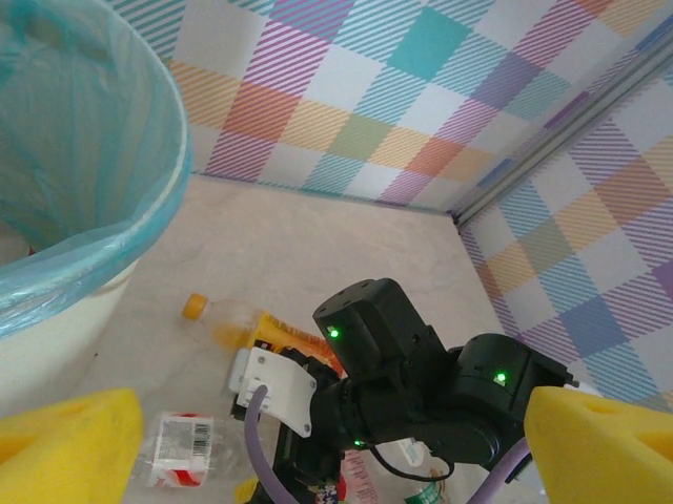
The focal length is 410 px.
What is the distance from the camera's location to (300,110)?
1.966ft

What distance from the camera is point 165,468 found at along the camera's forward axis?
35.4 cm

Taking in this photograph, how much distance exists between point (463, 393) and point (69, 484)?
0.23 meters

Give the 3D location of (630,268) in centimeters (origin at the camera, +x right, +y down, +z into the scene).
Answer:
(51.1, 2.5, 69.7)

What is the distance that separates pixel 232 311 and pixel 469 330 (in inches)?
18.30

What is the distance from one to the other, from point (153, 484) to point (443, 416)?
0.27 m

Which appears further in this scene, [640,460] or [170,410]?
[170,410]

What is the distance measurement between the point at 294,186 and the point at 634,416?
693 mm

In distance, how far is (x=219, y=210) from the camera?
2.006ft

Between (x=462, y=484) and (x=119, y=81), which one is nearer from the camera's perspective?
(x=119, y=81)

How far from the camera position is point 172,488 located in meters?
0.40

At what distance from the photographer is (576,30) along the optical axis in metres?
0.60

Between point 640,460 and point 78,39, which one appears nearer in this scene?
point 640,460

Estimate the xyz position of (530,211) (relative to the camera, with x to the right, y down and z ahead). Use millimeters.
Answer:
(415, -87, 853)

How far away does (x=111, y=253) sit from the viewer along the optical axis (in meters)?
0.18

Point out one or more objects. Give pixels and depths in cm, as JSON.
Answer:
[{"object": "orange-capped bottle", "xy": [237, 324], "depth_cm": 47.4}]

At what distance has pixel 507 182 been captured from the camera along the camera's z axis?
86.9 cm

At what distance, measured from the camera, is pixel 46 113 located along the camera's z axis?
0.32m
